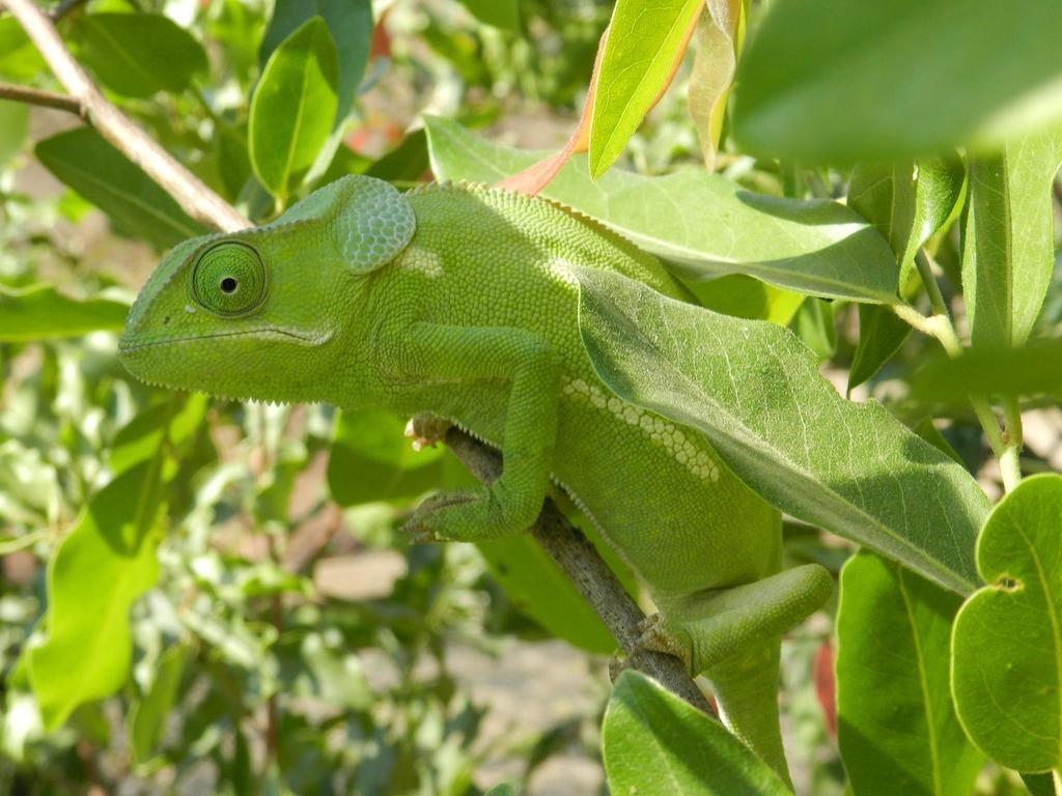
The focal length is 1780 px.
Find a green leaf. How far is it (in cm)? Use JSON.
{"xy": [699, 220], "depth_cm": 24.8}
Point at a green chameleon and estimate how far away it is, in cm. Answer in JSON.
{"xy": [492, 378], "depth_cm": 26.2}
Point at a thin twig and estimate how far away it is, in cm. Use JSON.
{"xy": [587, 576], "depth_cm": 24.4}
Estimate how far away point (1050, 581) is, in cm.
19.3
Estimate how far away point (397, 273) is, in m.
0.262
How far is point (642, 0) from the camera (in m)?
0.200
